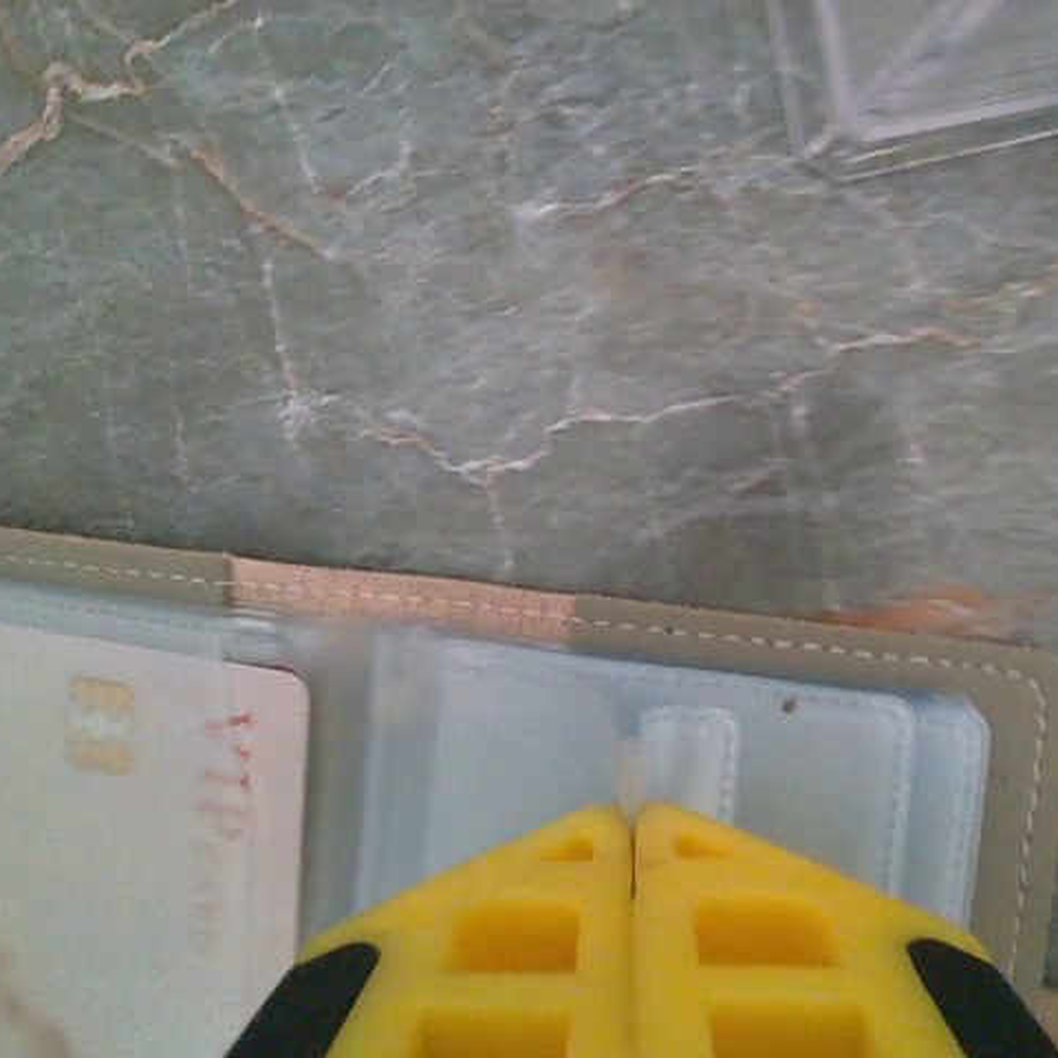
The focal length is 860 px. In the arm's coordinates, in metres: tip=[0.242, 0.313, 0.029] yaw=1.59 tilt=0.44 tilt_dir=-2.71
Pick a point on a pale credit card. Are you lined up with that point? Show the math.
Pale credit card: at (115, 787)
Spot straight below the gripper: (654, 813)
Gap right in the picture ≈ -0.066 m
Gap up in the picture ≈ 0.002 m
Picture right, in the arm's axes = (cos(yaw), sin(yaw)) = (cos(1.59), sin(1.59)) = (-0.019, 1.000)
Picture up, in the arm's axes = (-sin(yaw), cos(yaw)) = (-1.000, -0.019)
Move = gap right * picture right + gap up * picture up = -0.066 * (-0.019, 1.000) + 0.002 * (-1.000, -0.019) = (-0.001, -0.066) m
New position = tip + move = (0.242, 0.313) + (-0.001, -0.066) = (0.241, 0.247) m
Length of the move = sqrt((-0.001)^2 + (-0.066)^2) = 0.066 m
Lined up (within 0.02 m)? 0.066 >= 0.02, so no
